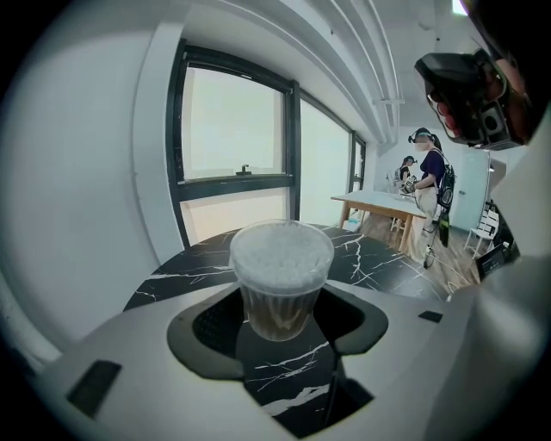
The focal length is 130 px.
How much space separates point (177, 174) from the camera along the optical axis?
1.667 feet

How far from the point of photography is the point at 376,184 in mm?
2822

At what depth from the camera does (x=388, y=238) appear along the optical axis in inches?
68.68

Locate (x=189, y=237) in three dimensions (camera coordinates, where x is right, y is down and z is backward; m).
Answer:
(-0.484, 0.097, -0.642)

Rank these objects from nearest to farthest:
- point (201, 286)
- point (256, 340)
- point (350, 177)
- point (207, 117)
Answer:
point (256, 340) < point (201, 286) < point (207, 117) < point (350, 177)

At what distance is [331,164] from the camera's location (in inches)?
62.18

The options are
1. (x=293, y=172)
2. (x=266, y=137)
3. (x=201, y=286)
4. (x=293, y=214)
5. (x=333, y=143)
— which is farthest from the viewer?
(x=333, y=143)

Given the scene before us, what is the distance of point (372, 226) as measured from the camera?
2.171 m

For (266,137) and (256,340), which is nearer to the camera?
(256,340)

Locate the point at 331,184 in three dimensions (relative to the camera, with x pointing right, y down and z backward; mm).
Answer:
(758, -487, -1695)

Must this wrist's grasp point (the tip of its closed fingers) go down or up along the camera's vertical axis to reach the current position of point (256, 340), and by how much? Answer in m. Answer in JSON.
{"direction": "down", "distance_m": 0.130}

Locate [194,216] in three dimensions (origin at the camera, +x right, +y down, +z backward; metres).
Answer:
(-0.472, -0.018, -0.668)

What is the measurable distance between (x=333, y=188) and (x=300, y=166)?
37.28 inches

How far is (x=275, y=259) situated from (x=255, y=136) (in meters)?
0.962

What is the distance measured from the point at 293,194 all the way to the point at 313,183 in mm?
420

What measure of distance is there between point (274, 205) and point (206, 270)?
2.711 feet

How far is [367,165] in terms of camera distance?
8.369ft

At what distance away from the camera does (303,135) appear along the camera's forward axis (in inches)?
42.96

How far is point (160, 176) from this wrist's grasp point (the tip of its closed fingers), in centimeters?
42.1

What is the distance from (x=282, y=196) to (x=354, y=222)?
175.7 centimetres

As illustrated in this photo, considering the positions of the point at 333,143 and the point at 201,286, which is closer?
the point at 201,286

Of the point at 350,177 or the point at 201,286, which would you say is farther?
the point at 350,177

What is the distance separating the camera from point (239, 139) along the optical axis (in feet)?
2.452

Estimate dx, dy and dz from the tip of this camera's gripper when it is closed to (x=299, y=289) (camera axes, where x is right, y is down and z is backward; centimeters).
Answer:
(0.5, -1.3, 4.0)

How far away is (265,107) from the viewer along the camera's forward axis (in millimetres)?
783

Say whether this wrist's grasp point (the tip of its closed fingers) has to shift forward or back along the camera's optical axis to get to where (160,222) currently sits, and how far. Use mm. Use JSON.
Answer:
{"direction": "forward", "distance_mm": 202}

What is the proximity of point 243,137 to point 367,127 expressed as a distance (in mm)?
2053
